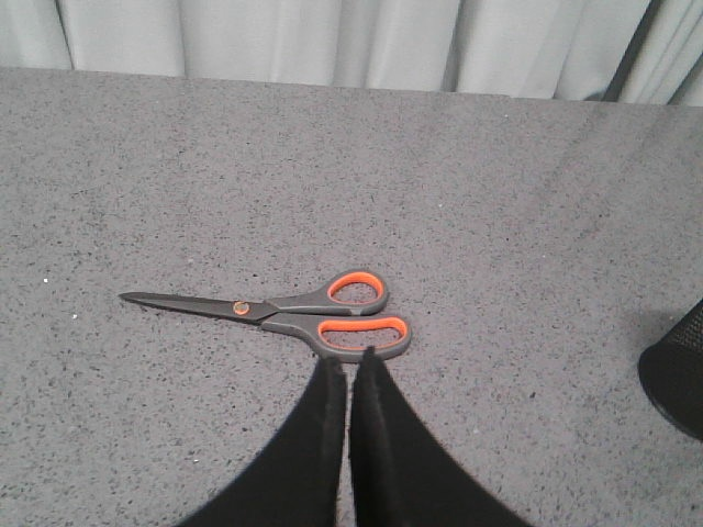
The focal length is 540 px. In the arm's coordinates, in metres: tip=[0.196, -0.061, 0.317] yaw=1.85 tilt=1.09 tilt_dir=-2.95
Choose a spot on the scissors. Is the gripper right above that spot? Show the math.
Scissors: at (298, 316)
Where the gripper would land: below the image
Offset right in the image ≈ 0.005 m
Offset up in the image ≈ 0.158 m
Image right, in the arm's axes = (cos(yaw), sin(yaw)) = (cos(1.85), sin(1.85)) = (-0.276, 0.961)
Image up, in the arm's axes = (-sin(yaw), cos(yaw)) = (-0.961, -0.276)
Move = offset right × image right + offset up × image up = 0.005 × (-0.276, 0.961) + 0.158 × (-0.961, -0.276) = (-0.153, -0.039) m
New position = tip + move = (0.196, -0.061) + (-0.153, -0.039) = (0.043, -0.100) m
Length of the move = √((-0.153)² + (-0.039)²) = 0.158 m
Lined up (within 0.02 m)? 0.158 ≥ 0.02, so no
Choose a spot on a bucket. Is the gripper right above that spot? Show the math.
Bucket: at (676, 374)
Where the gripper would land: below the image
Offset right in the image ≈ 0.268 m
Offset up in the image ≈ 0.133 m
Image right, in the arm's axes = (cos(yaw), sin(yaw)) = (cos(1.85), sin(1.85)) = (-0.276, 0.961)
Image up, in the arm's axes = (-sin(yaw), cos(yaw)) = (-0.961, -0.276)
Move = offset right × image right + offset up × image up = 0.268 × (-0.276, 0.961) + 0.133 × (-0.961, -0.276) = (-0.202, 0.221) m
New position = tip + move = (0.196, -0.061) + (-0.202, 0.221) = (-0.006, 0.160) m
Length of the move = √((-0.202)² + 0.221²) = 0.299 m
Lined up (within 0.02 m)? 0.299 ≥ 0.02, so no
